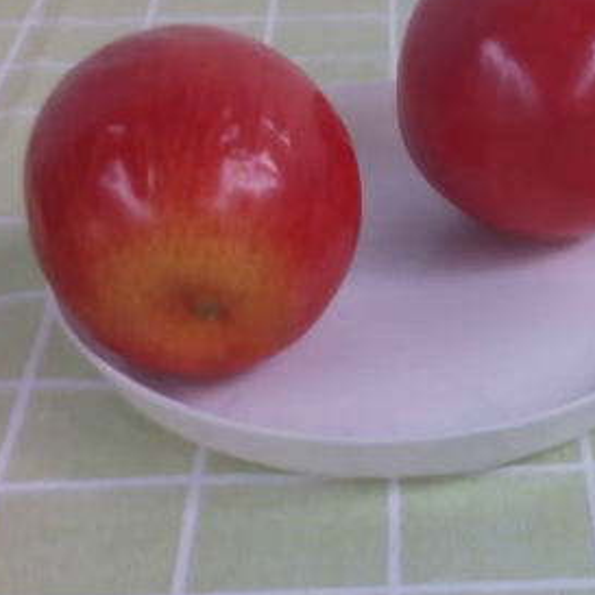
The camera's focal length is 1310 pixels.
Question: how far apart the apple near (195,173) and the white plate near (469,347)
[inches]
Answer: Roughly 3.7 inches in a straight line.

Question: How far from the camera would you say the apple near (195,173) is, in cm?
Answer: I'd say 29.7 centimeters.

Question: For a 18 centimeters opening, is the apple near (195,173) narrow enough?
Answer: Yes.

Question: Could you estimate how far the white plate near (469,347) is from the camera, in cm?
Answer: 36.2 centimeters from the camera.

